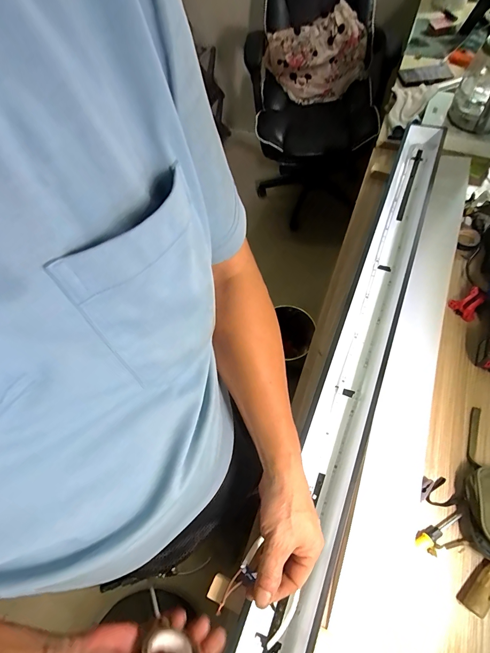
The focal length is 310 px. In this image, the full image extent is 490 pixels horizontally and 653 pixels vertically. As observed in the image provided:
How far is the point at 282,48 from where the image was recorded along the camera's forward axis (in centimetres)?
145.3

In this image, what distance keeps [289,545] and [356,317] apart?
44.5 centimetres

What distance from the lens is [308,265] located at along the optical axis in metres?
1.655

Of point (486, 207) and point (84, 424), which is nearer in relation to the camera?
point (84, 424)

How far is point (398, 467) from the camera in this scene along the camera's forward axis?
1.519 feet

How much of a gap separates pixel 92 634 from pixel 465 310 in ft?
2.426

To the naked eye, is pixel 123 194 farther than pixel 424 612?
No

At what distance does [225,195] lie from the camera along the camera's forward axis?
0.275 m

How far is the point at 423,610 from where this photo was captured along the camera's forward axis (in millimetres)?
359

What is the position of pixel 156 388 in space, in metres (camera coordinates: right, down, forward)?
(-0.062, 0.049, 0.227)

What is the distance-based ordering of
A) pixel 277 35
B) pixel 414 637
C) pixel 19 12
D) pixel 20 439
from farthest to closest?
pixel 277 35
pixel 414 637
pixel 20 439
pixel 19 12

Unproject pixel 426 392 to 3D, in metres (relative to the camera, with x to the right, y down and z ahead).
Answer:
(0.331, 0.125, 0.507)

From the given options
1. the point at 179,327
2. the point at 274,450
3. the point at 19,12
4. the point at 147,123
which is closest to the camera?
the point at 19,12

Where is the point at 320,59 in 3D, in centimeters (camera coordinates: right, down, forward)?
(33.6, -108.3, 144.2)

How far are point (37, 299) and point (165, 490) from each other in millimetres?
149

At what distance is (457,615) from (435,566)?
2.61 inches

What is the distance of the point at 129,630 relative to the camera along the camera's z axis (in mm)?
266

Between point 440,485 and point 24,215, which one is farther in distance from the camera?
point 440,485

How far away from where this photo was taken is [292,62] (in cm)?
148.2

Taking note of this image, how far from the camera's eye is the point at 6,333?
5.86 inches

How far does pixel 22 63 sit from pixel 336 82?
5.622ft

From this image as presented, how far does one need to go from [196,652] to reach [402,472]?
0.376 m

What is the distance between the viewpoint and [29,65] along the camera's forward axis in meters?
0.142
